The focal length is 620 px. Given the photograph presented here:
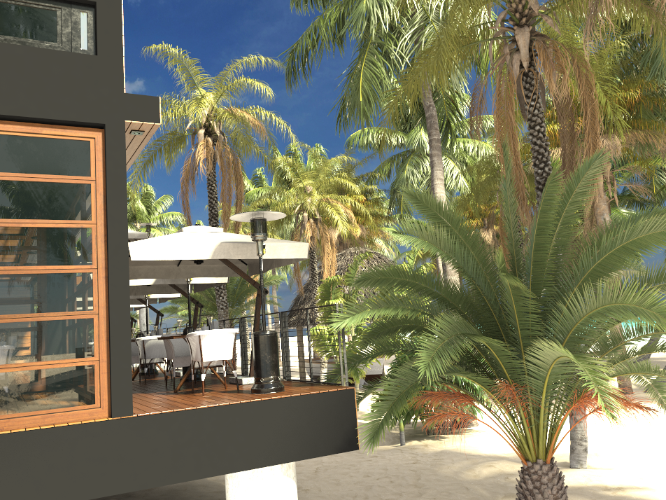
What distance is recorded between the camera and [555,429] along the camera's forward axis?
776 cm

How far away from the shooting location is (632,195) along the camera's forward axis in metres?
32.4

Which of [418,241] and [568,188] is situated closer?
[418,241]

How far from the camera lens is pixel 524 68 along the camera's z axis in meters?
10.5

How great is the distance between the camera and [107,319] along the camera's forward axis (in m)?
6.16

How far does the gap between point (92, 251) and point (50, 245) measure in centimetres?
39

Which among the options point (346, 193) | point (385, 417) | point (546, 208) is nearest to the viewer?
point (385, 417)

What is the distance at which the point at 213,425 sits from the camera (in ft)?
21.1

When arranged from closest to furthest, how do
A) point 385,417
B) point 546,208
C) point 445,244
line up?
point 385,417 → point 546,208 → point 445,244

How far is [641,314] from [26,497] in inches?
237

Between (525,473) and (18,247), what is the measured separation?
641 centimetres

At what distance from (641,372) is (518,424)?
66.1 inches

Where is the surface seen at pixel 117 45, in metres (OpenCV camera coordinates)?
(-2.27, -2.15, 6.53)

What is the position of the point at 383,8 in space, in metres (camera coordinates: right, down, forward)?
(1.16, -5.52, 14.09)

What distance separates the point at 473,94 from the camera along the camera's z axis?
1122 centimetres

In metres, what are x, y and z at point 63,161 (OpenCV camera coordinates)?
(-2.69, -0.88, 6.20)

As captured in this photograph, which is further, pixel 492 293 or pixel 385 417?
pixel 492 293

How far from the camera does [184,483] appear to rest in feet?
35.3

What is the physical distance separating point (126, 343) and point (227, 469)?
167 centimetres

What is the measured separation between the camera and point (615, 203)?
110 feet

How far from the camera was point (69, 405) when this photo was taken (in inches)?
233

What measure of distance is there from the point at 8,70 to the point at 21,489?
3.90 meters

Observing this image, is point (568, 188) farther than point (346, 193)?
No
